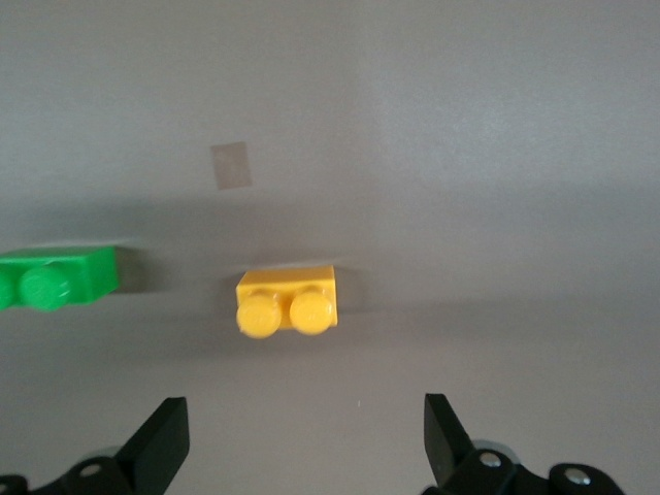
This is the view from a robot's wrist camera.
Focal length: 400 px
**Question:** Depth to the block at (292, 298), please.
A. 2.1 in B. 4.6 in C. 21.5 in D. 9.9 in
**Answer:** D

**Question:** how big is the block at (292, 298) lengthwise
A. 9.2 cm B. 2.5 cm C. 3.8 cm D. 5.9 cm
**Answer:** D

